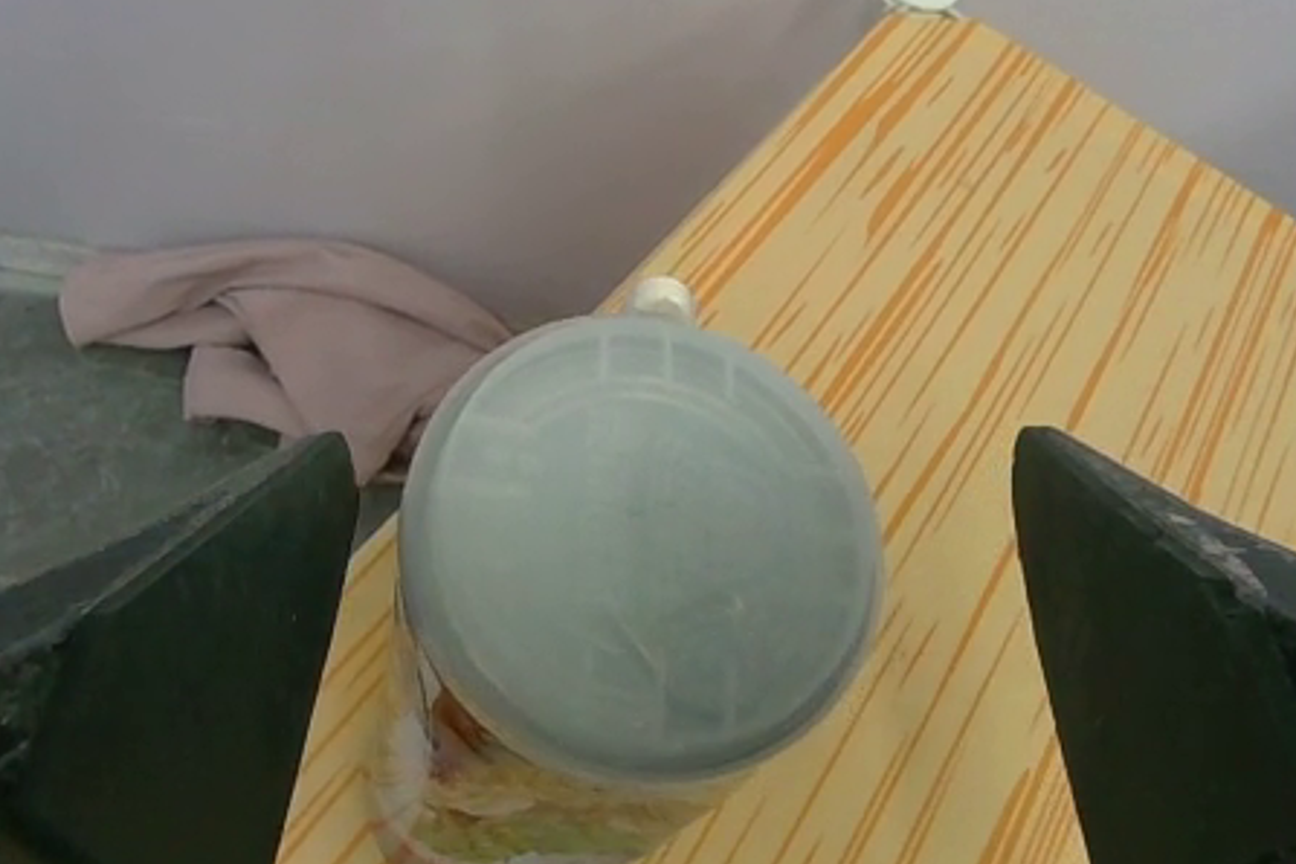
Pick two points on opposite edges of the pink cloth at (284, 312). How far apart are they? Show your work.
Actual size ≈ 10.2 cm
Edge pixels: (244, 420), (312, 241)
Apparent size = sqrt((312 - 244)^2 + (420 - 241)^2) = 191 px
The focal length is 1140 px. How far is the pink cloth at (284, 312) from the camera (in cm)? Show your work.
Depth = focal length * actual size / apparent size = 1140 * 10.2 / 191 = 60.9 cm
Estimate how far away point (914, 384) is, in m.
0.351
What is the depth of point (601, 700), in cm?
13.8
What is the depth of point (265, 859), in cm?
11.9
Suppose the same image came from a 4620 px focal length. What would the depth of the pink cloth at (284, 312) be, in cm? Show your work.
Depth = focal length * actual size / apparent size = 4620 * 10.2 / 191 = 246.7 cm
